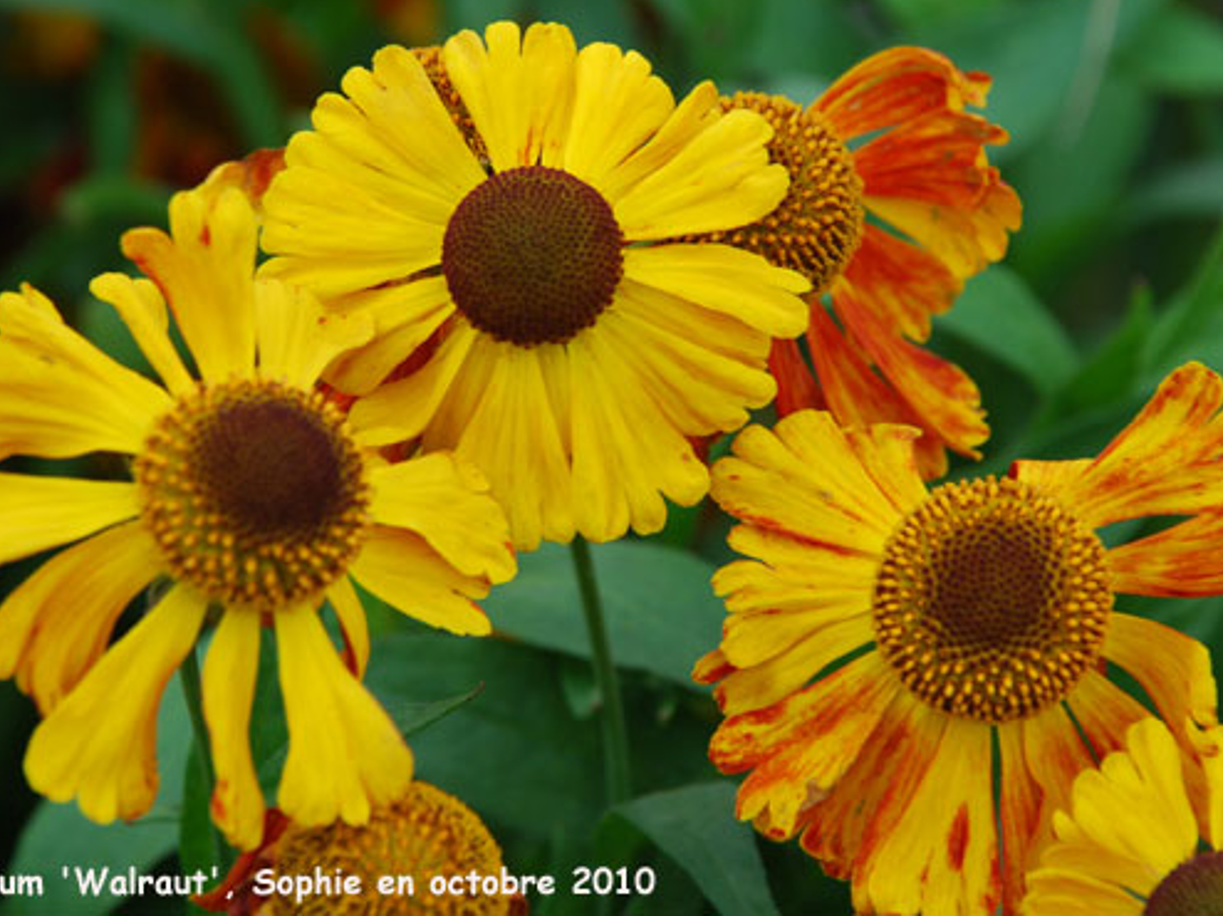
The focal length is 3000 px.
Confirm or deny: the pollen-covered disc florets at (991, 600) is wider than 4cm. (yes/no)
=> No.
Checking: how far is the pollen-covered disc florets at (991, 600) from the yellow flower at (191, 526)? Roughly is fine.
=> ~7cm.
Estimate the distance from the camera to the yellow flower at (191, 526). Roughly is fine.
=> ~24cm.
